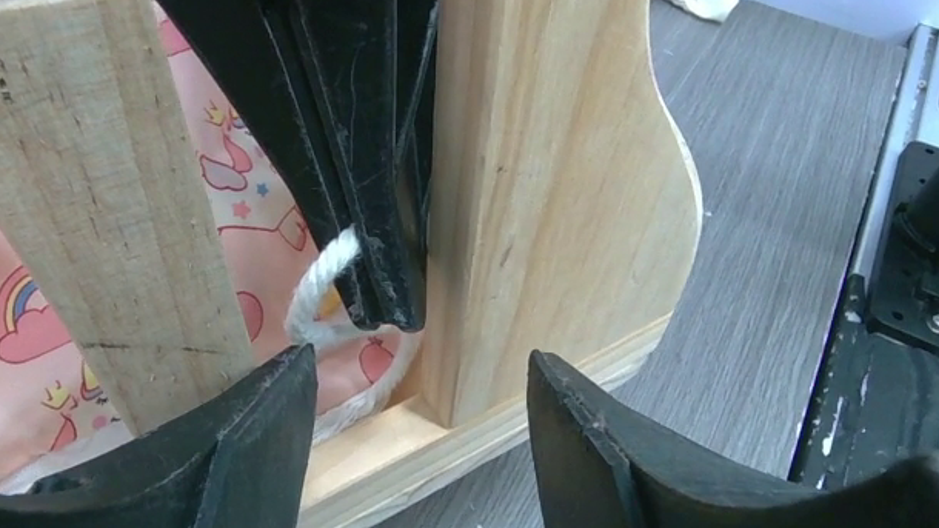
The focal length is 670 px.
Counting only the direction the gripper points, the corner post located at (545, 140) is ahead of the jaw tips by 33 millimeters.
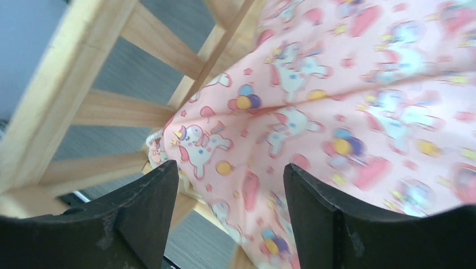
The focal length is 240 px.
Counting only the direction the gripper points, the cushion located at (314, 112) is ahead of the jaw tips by 73 millimeters.
